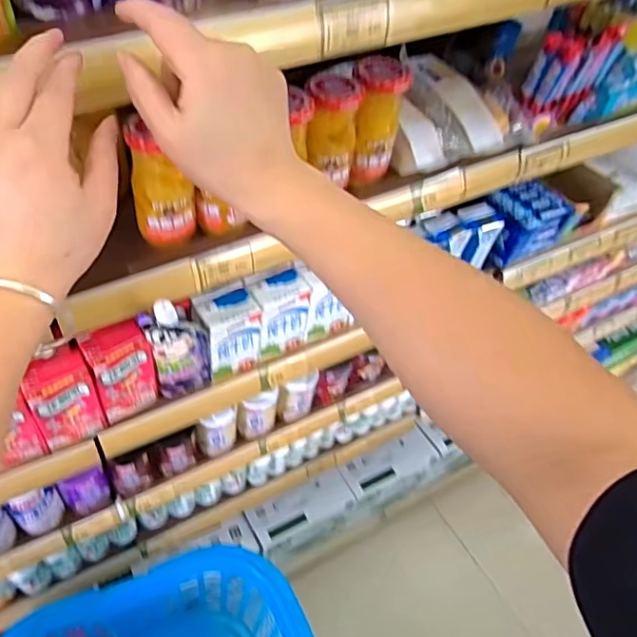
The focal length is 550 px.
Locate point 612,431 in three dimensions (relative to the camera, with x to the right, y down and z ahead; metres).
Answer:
(0.139, 0.055, 0.292)

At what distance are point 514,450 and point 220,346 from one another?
0.38 meters

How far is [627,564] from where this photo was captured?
0.28 m

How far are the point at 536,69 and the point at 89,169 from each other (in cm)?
59.1

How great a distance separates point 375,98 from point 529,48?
31.7 centimetres

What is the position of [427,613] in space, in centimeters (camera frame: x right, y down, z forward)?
(28.2, 80.0, 154.7)

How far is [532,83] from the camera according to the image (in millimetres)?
712

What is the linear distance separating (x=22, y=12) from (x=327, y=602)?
6.099 ft

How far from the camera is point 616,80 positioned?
755 millimetres

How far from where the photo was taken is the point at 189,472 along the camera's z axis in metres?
0.80

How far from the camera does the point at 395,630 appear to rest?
5.434ft

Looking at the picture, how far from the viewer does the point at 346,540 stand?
174.8 centimetres

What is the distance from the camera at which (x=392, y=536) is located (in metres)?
1.65

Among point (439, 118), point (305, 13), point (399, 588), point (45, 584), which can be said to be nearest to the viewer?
point (305, 13)

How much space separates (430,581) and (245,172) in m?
1.50

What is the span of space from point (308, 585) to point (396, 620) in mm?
323

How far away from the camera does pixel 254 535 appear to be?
3.728 feet

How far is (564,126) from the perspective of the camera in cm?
78.0

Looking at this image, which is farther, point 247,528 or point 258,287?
point 247,528

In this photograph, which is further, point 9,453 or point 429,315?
point 9,453

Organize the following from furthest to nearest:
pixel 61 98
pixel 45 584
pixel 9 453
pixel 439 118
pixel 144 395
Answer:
1. pixel 45 584
2. pixel 439 118
3. pixel 144 395
4. pixel 9 453
5. pixel 61 98

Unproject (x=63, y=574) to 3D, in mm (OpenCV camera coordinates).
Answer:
(-418, 419, 843)

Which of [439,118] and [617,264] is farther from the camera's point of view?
[617,264]
